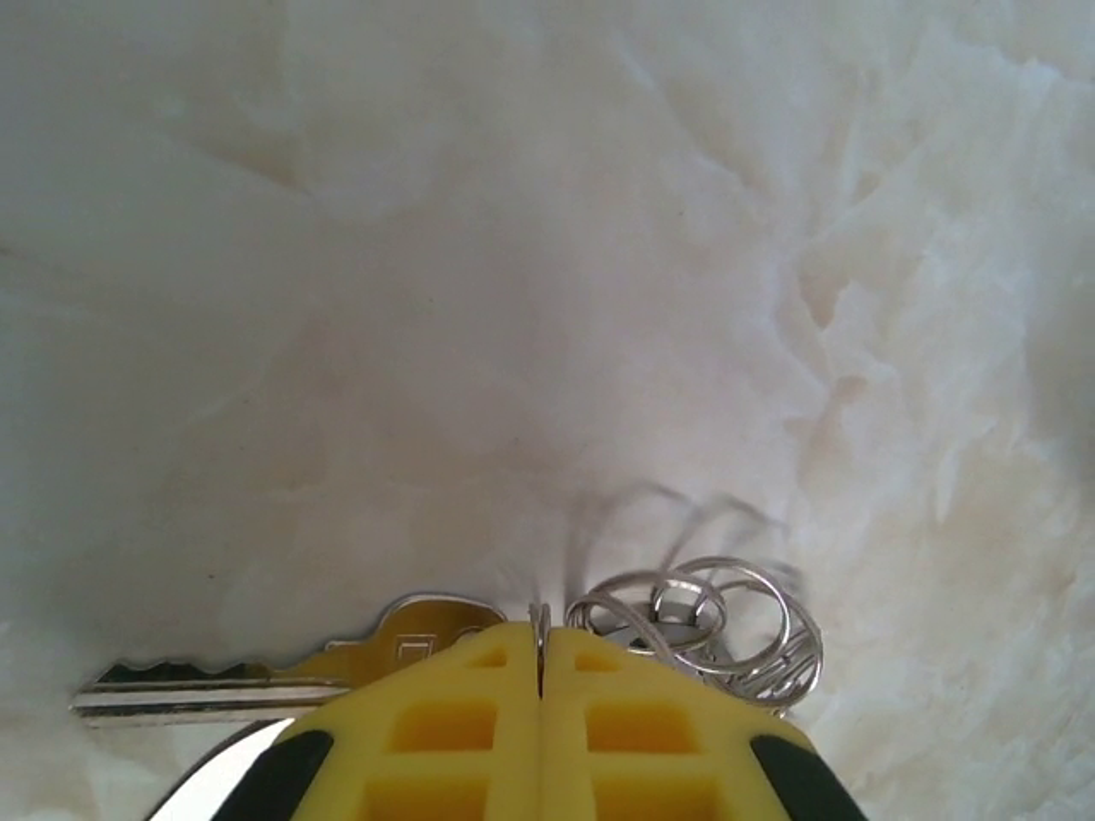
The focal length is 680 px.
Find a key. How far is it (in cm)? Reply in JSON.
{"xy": [416, 628], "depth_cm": 9.5}
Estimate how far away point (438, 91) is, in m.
0.074
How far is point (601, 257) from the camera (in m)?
0.090
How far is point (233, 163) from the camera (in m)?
0.067
